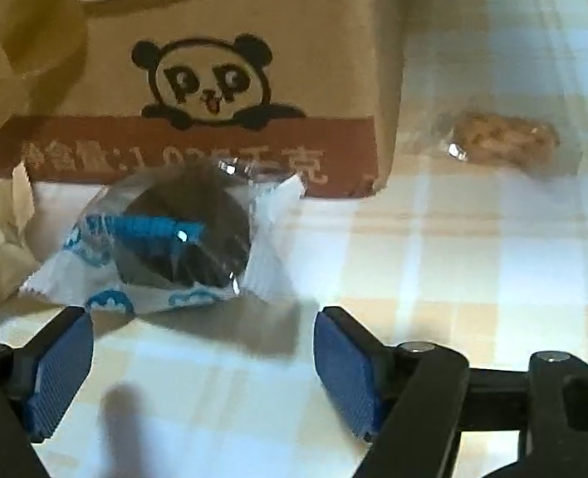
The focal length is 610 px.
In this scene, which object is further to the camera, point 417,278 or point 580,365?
point 417,278

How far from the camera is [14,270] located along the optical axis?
189 mm

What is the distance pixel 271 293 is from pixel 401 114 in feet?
0.31

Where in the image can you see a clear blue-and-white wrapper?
(174, 242)

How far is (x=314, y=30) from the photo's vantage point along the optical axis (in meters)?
0.16

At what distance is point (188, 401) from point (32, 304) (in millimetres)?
72

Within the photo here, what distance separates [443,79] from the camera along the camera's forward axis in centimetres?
24.8

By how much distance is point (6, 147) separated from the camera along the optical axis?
23.2cm

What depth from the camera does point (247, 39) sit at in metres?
0.17

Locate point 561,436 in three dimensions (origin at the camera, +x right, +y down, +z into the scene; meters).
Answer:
(0.034, 0.025, 0.070)

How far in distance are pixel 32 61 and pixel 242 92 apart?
0.217 ft

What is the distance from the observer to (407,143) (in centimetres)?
22.5

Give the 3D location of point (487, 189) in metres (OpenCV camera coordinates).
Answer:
(0.065, -0.015, 0.201)

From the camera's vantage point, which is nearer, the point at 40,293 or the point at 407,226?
the point at 40,293

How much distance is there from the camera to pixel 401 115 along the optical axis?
23.7cm

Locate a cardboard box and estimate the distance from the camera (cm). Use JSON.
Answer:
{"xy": [249, 84], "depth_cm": 18.2}

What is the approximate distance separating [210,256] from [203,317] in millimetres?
27

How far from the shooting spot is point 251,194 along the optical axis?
191 mm

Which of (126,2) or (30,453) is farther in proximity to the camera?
(126,2)
